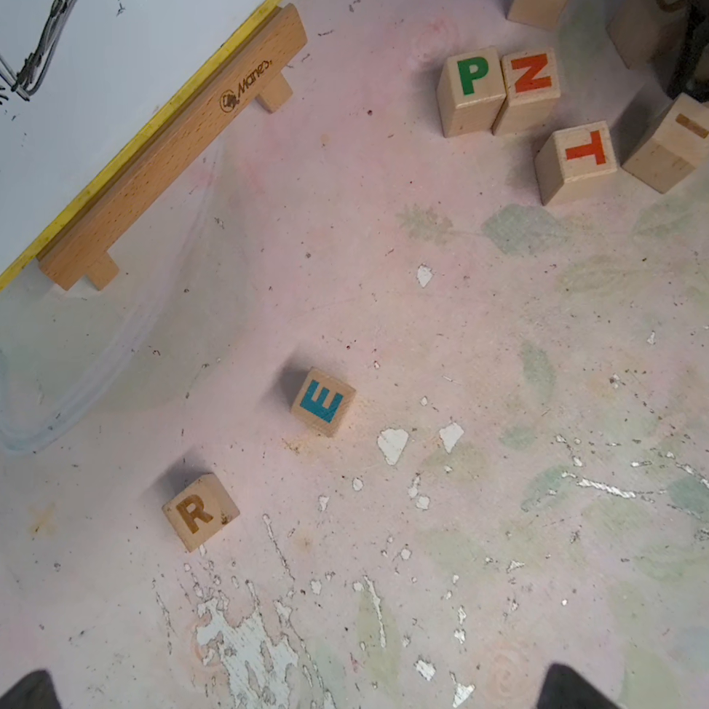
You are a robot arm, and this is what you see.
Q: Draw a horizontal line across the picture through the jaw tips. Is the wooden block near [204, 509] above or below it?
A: above
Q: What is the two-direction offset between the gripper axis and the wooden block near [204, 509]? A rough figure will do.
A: 0.05 m to the left, then 0.09 m down
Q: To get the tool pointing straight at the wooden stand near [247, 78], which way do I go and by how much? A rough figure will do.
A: 0.03 m to the left, then 0.11 m up
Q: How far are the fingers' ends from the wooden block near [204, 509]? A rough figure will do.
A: 0.19 m
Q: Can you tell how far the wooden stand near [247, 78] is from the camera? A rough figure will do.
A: 0.27 m
